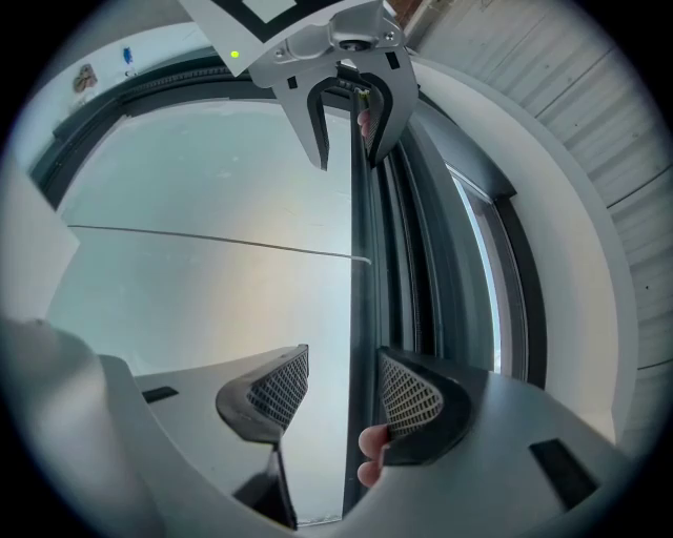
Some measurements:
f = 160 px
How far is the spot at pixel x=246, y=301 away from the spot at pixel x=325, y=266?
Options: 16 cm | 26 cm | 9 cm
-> 9 cm
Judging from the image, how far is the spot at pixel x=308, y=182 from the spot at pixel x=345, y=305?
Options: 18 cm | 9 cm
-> 18 cm
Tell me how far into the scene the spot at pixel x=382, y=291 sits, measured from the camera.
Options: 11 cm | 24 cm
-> 11 cm
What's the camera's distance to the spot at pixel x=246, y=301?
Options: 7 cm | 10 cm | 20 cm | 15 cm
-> 15 cm
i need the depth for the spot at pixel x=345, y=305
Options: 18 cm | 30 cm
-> 18 cm
